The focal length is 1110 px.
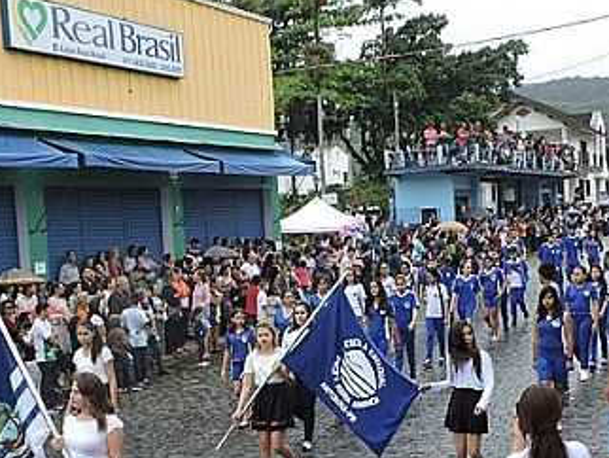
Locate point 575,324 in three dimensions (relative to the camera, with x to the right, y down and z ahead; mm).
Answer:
(3978, 1414, 16355)

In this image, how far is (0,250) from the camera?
22.1 meters

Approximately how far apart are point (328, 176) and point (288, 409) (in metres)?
55.7

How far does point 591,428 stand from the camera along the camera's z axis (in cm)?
1279

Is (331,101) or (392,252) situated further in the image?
(331,101)

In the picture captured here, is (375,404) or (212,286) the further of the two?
(212,286)

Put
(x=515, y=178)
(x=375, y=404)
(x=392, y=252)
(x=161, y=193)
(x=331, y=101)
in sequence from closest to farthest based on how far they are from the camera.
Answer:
1. (x=375, y=404)
2. (x=161, y=193)
3. (x=392, y=252)
4. (x=331, y=101)
5. (x=515, y=178)

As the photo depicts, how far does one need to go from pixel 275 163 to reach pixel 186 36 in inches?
178

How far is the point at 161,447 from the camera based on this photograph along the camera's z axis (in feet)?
42.0

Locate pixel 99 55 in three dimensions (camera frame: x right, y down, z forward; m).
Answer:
(-4.59, -3.83, 25.07)

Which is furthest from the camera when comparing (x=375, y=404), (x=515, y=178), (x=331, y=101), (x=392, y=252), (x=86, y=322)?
(x=515, y=178)

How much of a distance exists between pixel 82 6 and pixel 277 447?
54.6ft

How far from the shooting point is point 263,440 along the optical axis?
10.5 m

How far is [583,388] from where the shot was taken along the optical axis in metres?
15.5

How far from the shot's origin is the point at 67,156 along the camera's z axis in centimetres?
2185

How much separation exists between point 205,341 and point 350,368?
1155 centimetres

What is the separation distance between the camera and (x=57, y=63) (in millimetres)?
23845

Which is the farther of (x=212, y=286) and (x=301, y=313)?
(x=212, y=286)

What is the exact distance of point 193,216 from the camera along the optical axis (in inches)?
1155

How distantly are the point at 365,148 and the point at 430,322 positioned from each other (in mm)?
38732

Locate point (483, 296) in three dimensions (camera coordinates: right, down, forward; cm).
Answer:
(342, 130, 2136)

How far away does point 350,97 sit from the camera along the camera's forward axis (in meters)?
49.0

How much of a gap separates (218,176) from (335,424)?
17.5m
